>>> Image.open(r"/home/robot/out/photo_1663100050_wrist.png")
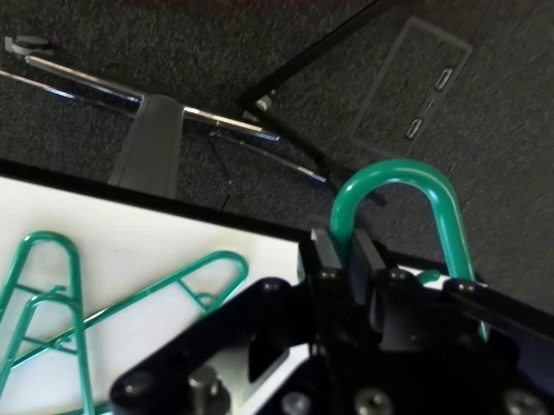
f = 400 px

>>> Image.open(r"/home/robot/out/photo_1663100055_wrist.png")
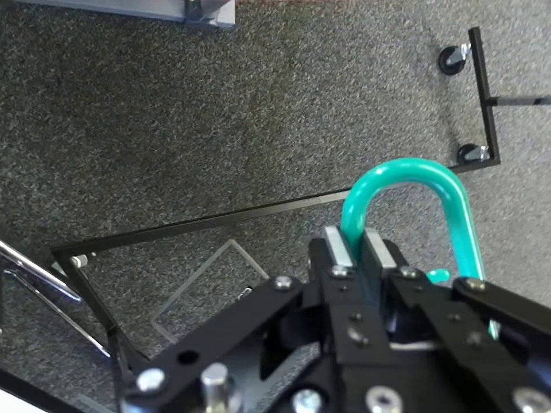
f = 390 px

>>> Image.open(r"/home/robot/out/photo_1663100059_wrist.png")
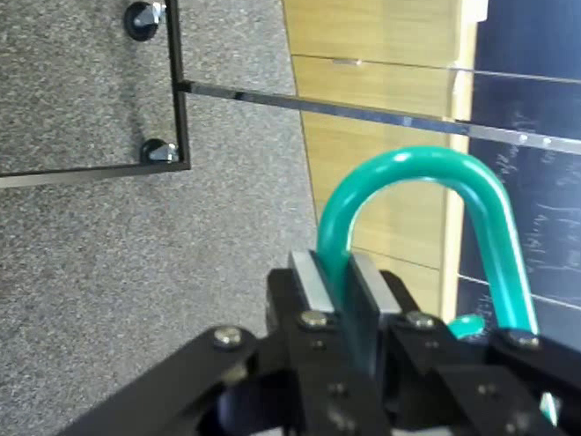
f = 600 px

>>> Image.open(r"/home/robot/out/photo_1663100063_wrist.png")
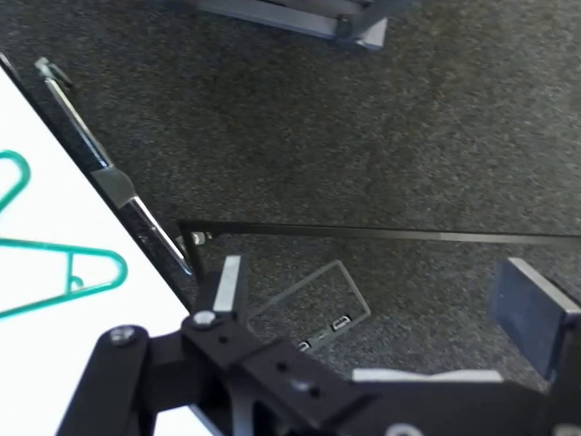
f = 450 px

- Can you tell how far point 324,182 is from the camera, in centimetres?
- 129.5 cm
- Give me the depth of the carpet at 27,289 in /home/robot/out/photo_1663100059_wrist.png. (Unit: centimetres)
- 145.3 cm
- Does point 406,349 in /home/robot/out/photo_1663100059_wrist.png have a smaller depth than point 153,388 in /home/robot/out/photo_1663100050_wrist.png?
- No
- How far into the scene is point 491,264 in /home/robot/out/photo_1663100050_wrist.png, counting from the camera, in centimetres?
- 150.5 cm
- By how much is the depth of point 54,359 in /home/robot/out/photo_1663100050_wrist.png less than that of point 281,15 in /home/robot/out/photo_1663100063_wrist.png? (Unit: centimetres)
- 75.4 cm
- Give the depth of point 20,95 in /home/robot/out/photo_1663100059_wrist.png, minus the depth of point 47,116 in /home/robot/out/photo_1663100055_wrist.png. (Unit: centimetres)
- 37.0 cm
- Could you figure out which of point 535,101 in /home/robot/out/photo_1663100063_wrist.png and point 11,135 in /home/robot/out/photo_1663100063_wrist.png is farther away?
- Point 535,101 in /home/robot/out/photo_1663100063_wrist.png
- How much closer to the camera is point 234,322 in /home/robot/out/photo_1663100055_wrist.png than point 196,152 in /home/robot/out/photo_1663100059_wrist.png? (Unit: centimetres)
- 189.2 cm
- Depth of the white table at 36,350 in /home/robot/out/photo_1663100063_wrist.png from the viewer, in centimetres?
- 50.4 cm
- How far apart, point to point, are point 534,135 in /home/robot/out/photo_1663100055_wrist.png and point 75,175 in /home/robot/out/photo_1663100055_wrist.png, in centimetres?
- 189.8 cm
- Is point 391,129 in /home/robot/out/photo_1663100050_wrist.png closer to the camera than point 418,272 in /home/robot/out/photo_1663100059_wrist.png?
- Yes
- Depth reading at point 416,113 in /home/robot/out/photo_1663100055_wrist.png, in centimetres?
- 143.7 cm
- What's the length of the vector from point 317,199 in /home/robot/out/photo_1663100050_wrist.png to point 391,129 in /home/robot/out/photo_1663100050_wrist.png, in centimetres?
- 29.3 cm
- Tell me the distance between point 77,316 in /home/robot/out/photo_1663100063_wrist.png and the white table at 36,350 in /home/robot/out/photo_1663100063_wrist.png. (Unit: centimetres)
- 6.0 cm
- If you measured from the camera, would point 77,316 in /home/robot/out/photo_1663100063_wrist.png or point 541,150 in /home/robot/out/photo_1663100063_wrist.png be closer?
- Point 77,316 in /home/robot/out/photo_1663100063_wrist.png
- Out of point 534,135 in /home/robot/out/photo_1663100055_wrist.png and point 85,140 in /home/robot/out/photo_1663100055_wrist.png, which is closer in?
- Point 85,140 in /home/robot/out/photo_1663100055_wrist.png
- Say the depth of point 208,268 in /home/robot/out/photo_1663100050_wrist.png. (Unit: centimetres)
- 35.3 cm
